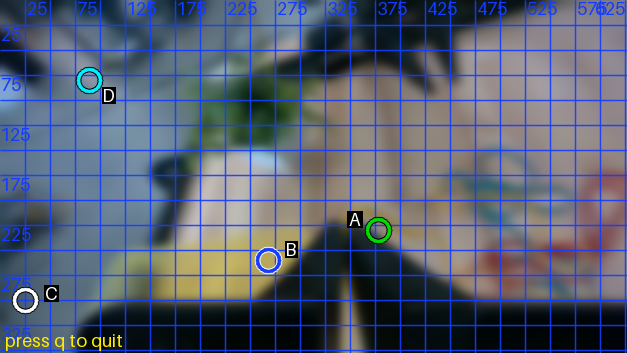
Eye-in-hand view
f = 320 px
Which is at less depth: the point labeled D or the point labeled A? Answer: The point labeled A
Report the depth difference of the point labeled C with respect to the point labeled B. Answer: 1.44 meters
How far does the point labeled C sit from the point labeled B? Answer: 2.23 meters
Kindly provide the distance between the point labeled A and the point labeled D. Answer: 4.56 meters
